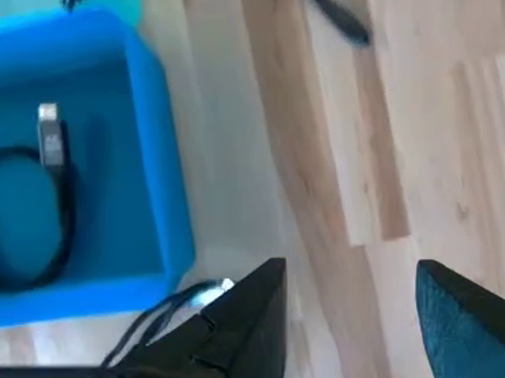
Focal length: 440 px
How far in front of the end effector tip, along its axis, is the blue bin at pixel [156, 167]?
17.3cm
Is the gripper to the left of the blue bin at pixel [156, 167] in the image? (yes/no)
No
